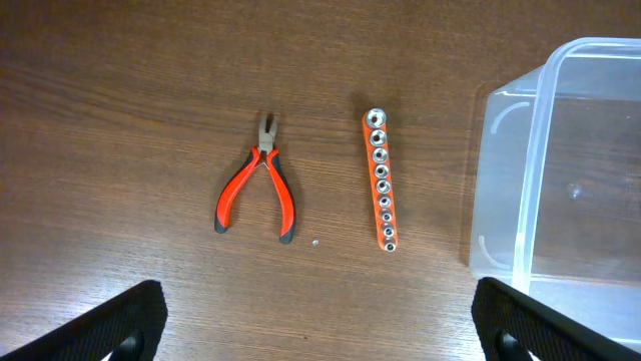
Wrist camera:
What is the depth value of the surface at (x=395, y=301) in cm? The surface at (x=395, y=301) sits about 29.6 cm away.
Could you check if the surface at (x=384, y=209) is closer to the camera than 12 cm? Return a boolean. false
From where this photo was taken, how far away is the surface at (x=137, y=252) in cm? Estimated at 29.9 cm.
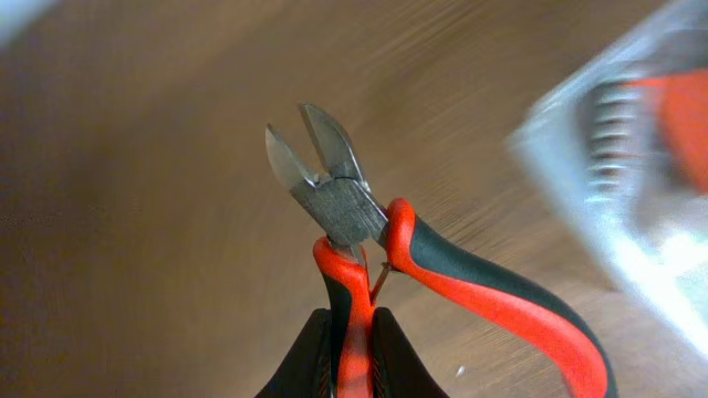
What is the depth value of the surface at (x=689, y=29) in cm? The surface at (x=689, y=29) sits about 27.4 cm away.
Could you check if the surface at (x=508, y=201) is closer to the camera than 21 cm? Return a boolean. false
From where this photo was taken, how far away is the surface at (x=227, y=207) in cm? Estimated at 33.2 cm.
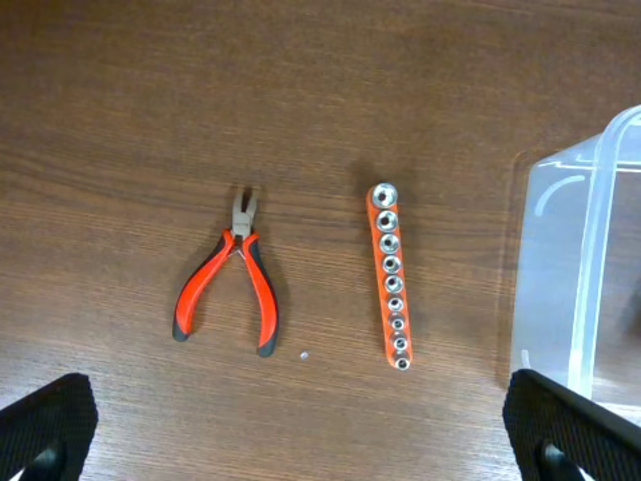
What is the depth value of the surface at (x=82, y=322) in cm? The surface at (x=82, y=322) sits about 29.7 cm away.
Could you check if the surface at (x=584, y=120) is closer to the camera than 14 cm? Return a boolean. false
From where this photo was taken, how far away is the surface at (x=291, y=255) in cm? Estimated at 29.5 cm.
